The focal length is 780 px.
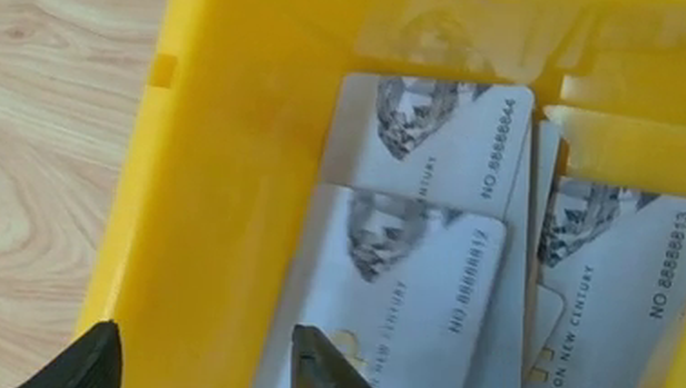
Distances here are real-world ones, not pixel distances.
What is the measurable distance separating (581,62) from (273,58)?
67 millimetres

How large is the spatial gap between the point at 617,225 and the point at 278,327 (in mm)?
88

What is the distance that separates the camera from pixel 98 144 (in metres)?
0.27

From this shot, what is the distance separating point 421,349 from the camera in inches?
7.60

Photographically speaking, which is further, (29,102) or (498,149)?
(29,102)

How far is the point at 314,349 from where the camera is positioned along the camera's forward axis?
0.418ft

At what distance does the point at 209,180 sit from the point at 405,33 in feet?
0.18

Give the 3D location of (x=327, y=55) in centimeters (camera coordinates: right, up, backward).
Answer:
(-0.5, 3.5, -20.0)

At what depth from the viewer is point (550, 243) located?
0.641ft

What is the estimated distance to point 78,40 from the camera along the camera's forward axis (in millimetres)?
280

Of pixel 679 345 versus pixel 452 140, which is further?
pixel 452 140

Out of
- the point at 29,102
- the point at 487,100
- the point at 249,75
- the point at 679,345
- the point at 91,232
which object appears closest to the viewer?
the point at 679,345

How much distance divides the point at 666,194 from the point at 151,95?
120 millimetres

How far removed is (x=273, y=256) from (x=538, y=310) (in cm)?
6.9

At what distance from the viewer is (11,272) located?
10.74 inches

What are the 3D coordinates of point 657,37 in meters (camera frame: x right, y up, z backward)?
(0.053, 0.027, -0.145)

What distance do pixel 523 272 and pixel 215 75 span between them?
0.09 meters

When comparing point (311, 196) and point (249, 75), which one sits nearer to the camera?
point (249, 75)

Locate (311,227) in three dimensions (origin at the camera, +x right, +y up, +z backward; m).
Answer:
(-0.009, -0.009, -0.214)

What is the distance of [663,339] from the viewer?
182mm

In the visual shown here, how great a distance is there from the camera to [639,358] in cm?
18.3

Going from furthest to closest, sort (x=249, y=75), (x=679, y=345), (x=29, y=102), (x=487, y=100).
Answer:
(x=29, y=102) > (x=487, y=100) > (x=249, y=75) > (x=679, y=345)

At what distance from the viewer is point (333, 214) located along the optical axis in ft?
0.70
